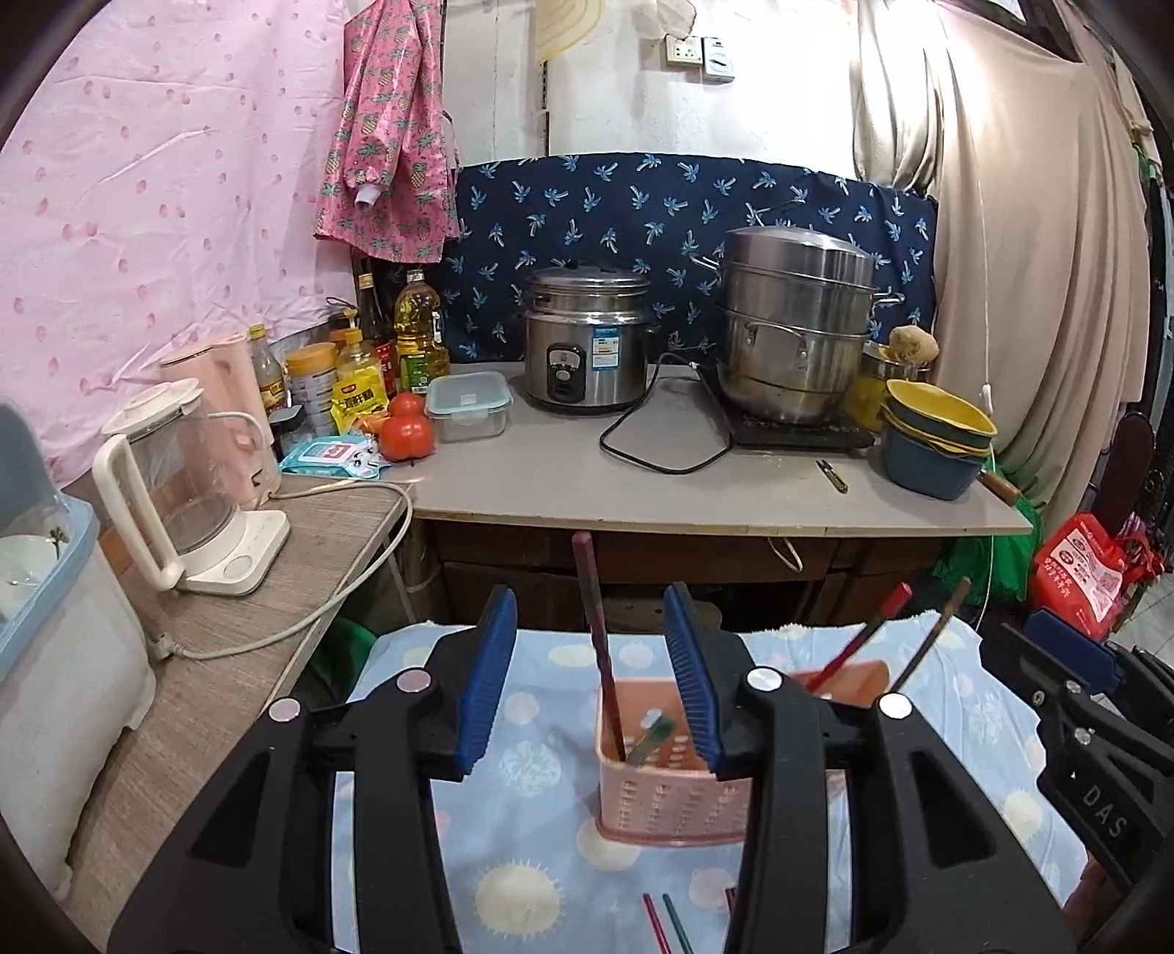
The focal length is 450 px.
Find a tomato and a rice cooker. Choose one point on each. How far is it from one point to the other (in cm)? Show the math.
Tomato: pixel (405, 439), depth ≈ 66.8 cm
Rice cooker: pixel (588, 319), depth ≈ 73.9 cm
Difference across the image ≈ 35.6 cm
Depth difference = 73.9 - 66.8 = 7.1 cm
Total distance = sqrt(difference across the image^2 + depth difference^2) = sqrt(35.6^2 + 7.1^2) = 36.3 cm
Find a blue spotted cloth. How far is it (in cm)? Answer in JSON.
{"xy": [540, 776], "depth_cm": 30.5}
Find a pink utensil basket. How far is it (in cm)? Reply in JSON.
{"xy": [670, 803], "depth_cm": 21.0}
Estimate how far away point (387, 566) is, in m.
0.616
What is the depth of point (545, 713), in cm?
34.7
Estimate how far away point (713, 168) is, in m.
0.801
